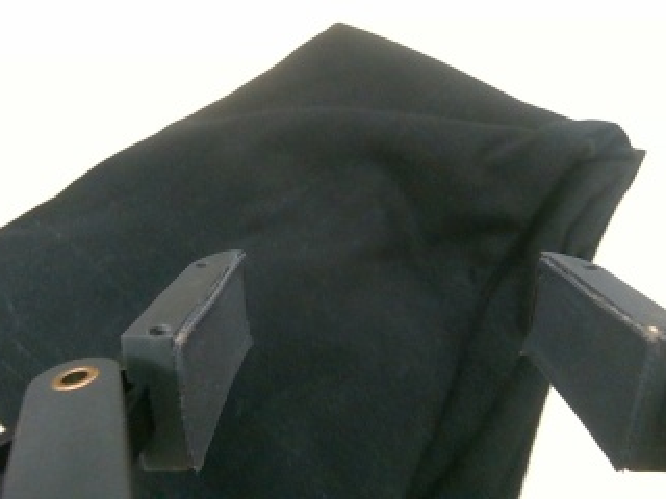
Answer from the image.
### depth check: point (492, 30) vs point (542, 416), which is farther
point (492, 30)

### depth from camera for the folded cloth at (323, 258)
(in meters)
0.138 metres

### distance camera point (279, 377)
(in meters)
0.117 metres

